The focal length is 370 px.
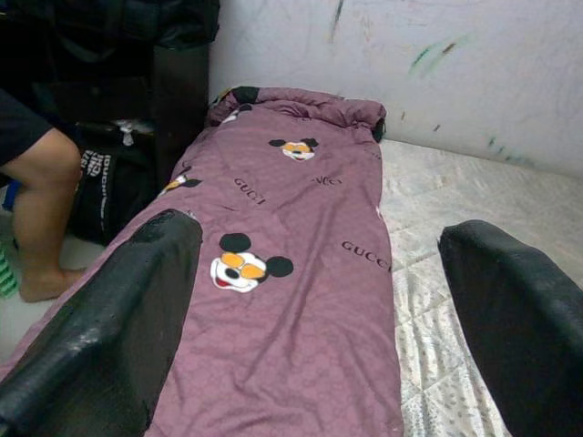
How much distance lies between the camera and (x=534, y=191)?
1.101 m

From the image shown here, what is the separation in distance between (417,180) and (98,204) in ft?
3.057

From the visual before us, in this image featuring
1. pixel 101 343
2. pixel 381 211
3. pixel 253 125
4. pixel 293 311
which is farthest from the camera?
pixel 253 125

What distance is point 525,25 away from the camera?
3.513 feet

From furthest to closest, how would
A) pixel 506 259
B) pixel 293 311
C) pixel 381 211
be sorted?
pixel 381 211
pixel 293 311
pixel 506 259

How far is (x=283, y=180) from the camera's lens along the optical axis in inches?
34.63

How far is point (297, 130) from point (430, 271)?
1.925 ft

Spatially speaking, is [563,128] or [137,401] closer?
[137,401]

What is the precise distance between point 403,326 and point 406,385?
105 millimetres

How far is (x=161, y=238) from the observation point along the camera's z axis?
79 mm

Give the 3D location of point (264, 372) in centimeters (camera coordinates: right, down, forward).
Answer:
(-3.3, 19.7, 46.6)

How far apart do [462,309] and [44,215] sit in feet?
3.213

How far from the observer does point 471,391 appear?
1.709ft

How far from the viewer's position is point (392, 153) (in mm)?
1178

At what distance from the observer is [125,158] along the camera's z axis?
1.097 meters

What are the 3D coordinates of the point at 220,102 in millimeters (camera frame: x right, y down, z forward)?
(-237, -380, 1253)

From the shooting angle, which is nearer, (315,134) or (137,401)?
(137,401)

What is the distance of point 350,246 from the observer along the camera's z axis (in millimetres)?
706

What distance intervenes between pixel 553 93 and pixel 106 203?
140.0 centimetres

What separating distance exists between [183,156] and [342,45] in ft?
2.021

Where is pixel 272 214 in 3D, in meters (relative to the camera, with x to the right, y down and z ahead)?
(-0.038, -0.002, 0.764)

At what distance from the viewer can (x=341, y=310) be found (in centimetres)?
56.9

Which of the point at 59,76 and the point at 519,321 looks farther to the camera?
the point at 59,76
